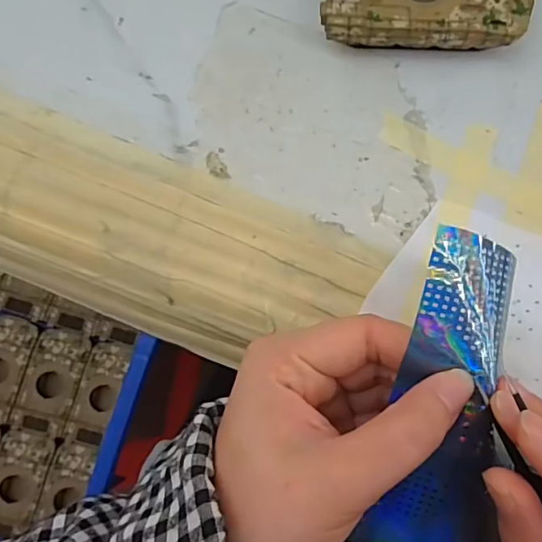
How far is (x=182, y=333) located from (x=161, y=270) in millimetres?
31

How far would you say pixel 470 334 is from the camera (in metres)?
0.170

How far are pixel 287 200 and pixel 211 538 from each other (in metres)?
0.151

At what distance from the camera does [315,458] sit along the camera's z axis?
0.530 feet

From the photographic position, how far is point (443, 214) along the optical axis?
0.243m

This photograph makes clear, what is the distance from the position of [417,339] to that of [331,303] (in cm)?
7.0

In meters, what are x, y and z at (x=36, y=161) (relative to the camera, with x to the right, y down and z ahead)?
(-0.101, -0.048, 0.261)

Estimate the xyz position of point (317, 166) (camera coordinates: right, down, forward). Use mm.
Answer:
(25, -50, 254)

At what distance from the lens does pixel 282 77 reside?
0.262m

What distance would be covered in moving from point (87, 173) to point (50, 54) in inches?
2.55

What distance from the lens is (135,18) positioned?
0.903 feet

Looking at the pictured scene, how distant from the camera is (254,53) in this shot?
0.266m

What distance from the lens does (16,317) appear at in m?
0.546

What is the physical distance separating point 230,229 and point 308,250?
0.036 meters

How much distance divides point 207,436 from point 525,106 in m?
0.213

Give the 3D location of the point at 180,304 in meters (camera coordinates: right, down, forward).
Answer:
(-0.038, 0.016, 0.247)

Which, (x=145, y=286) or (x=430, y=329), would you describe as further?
(x=145, y=286)

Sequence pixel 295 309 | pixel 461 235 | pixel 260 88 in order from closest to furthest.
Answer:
pixel 461 235
pixel 295 309
pixel 260 88

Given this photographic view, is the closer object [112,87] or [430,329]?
[430,329]

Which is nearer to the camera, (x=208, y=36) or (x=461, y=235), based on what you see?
(x=461, y=235)

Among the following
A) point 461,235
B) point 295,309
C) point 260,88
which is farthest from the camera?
point 260,88

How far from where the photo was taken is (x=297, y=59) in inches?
10.34

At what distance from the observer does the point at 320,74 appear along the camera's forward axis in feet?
0.855
